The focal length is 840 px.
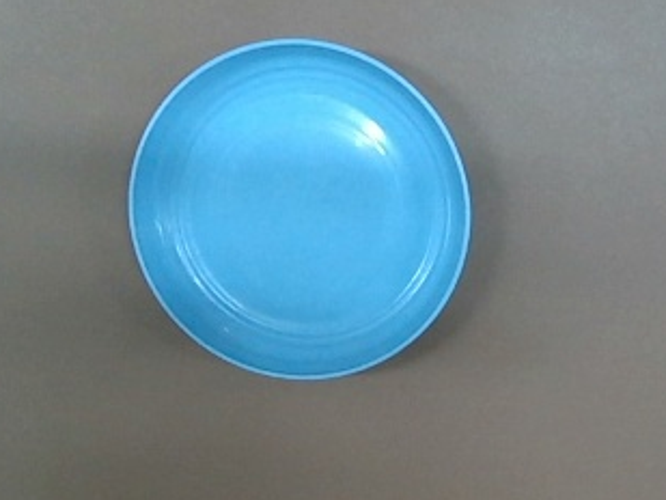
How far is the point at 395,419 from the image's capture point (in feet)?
1.728

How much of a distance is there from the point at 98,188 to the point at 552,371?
0.300 metres

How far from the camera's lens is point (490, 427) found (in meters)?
0.517

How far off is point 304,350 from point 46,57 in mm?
232

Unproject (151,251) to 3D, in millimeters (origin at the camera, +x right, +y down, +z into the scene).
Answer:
(-104, 1, 512)

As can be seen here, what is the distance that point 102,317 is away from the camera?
1.798ft

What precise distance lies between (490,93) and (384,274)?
0.409 ft

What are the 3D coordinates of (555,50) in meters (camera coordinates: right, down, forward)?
(0.129, -0.116, 0.473)

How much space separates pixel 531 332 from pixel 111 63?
29.9 cm

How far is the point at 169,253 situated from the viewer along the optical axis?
0.517 m

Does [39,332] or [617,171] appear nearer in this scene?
[617,171]

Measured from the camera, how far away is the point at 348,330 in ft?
1.679

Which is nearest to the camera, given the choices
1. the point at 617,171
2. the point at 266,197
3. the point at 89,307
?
the point at 617,171

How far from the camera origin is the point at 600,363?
1.632 ft

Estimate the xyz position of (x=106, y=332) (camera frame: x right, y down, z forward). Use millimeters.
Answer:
(-140, 53, 549)

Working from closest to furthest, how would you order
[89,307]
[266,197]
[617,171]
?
[617,171]
[266,197]
[89,307]

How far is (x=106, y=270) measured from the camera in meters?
0.542

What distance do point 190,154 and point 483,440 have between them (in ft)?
0.823

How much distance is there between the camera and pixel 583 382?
502 millimetres

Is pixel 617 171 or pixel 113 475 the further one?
pixel 113 475

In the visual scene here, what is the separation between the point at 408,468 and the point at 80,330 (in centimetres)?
22.5

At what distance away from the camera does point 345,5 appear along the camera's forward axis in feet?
1.608

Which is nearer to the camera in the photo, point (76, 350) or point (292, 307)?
point (292, 307)
